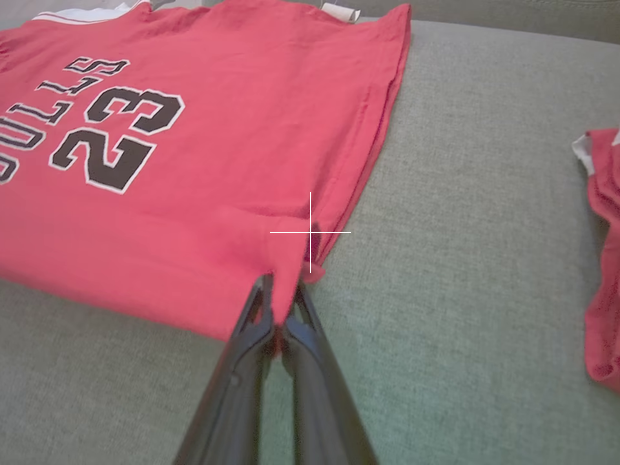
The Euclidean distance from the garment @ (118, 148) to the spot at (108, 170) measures 1.8 cm.
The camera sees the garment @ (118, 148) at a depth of 21.0 cm.
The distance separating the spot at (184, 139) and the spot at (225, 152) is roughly 3.3 cm.
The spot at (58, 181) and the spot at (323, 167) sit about 18.0 cm from each other.
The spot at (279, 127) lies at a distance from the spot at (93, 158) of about 13.1 cm.
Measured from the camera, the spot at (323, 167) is 19.7 cm away.
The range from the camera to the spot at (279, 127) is 21.6 cm.
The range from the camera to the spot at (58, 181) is 20.1 cm.
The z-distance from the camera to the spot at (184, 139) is 21.2 cm.
